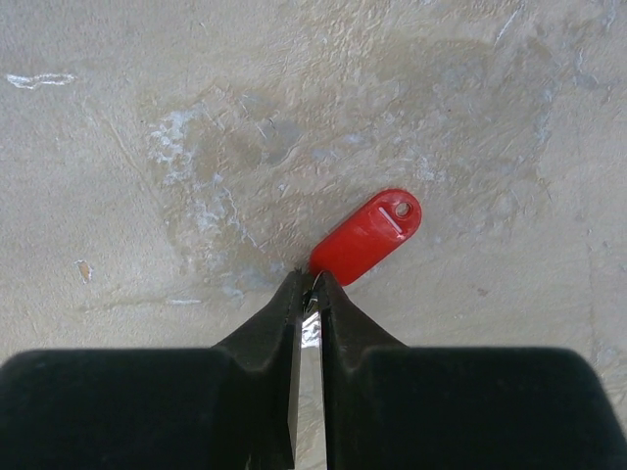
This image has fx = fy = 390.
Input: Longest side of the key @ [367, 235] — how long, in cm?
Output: ~4.3 cm
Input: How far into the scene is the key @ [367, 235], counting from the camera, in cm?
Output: ~14.1 cm
